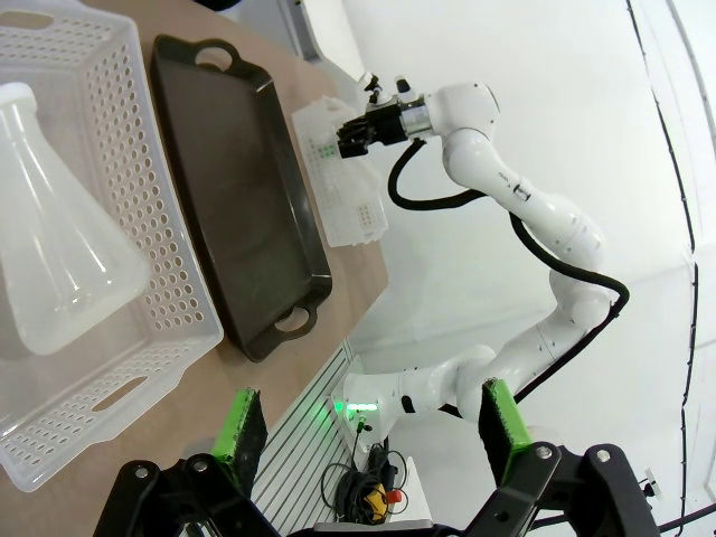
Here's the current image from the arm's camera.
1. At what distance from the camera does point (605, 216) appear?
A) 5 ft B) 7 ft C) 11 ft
A
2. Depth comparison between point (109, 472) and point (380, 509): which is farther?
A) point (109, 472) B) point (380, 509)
B
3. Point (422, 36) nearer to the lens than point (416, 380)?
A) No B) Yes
A
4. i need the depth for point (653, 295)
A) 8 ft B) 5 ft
B
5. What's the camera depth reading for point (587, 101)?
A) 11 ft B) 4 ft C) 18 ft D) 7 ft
B
